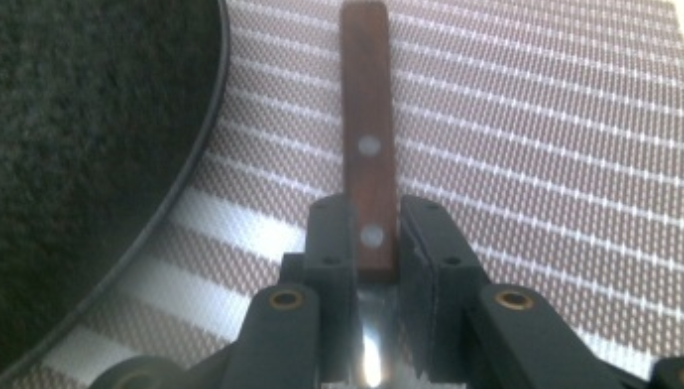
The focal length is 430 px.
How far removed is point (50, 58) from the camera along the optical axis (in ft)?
0.464

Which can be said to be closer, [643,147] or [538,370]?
[538,370]

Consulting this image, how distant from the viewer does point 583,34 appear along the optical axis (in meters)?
0.153

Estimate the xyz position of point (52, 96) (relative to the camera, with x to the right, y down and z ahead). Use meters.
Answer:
(-0.091, -0.031, 0.134)

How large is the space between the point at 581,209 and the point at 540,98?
3.9cm

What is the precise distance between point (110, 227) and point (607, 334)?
120 millimetres

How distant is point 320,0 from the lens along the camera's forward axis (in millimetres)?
163

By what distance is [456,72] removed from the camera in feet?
0.464

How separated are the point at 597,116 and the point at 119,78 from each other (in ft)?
0.478

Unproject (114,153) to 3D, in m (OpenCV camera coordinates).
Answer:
(-0.063, -0.011, 0.118)

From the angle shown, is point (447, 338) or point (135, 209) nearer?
point (447, 338)

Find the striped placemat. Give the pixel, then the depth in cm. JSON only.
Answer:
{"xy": [532, 116], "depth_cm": 13.2}

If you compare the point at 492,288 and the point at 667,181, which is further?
the point at 667,181

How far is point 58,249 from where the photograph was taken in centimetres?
10.3

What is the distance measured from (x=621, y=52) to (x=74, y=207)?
0.577 ft

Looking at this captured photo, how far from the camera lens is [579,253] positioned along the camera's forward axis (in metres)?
0.110

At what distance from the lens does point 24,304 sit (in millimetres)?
93

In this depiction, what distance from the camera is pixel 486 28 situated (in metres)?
0.155

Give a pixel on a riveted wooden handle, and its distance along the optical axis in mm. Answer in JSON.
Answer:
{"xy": [365, 116], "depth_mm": 98}
